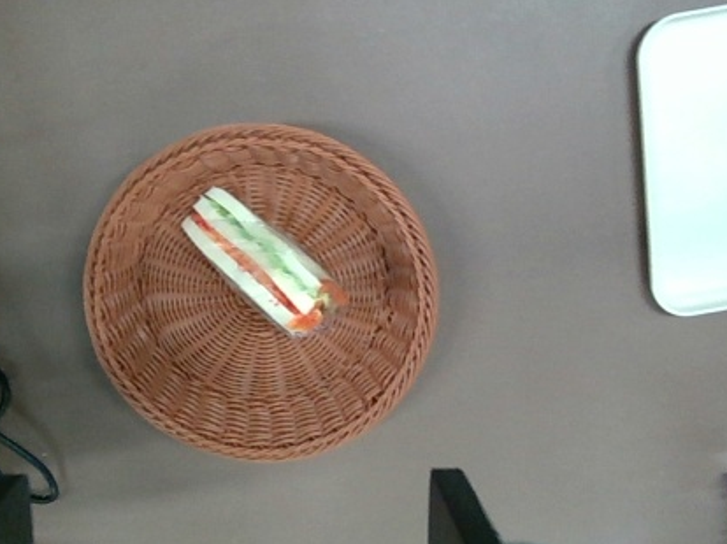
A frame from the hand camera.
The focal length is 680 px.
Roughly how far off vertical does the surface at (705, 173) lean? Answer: 90 deg
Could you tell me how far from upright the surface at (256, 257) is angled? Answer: 42 deg
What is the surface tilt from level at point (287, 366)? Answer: 2 deg
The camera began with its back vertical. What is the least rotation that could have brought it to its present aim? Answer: 74 deg
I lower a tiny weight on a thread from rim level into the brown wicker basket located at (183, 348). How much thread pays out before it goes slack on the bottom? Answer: 0.048 metres
